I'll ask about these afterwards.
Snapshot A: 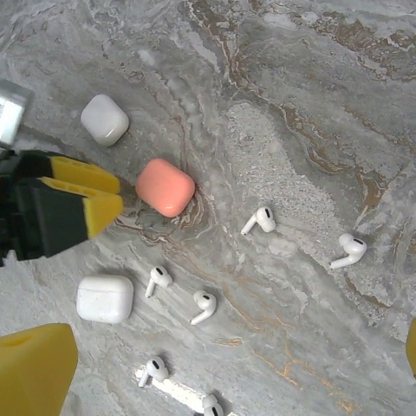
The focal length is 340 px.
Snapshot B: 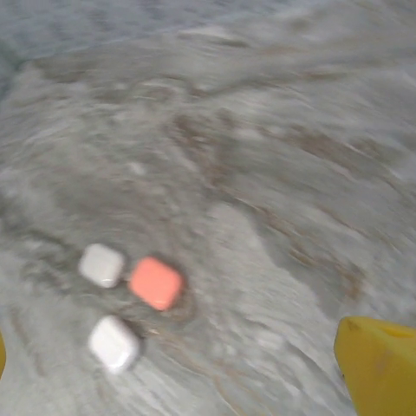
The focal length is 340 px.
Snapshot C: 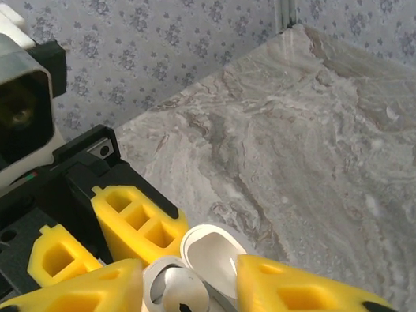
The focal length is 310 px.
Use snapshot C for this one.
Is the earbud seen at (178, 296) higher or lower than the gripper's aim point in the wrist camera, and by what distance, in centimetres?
down: 0.9
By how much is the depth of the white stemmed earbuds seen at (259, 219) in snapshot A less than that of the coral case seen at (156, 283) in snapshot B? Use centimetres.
6.6
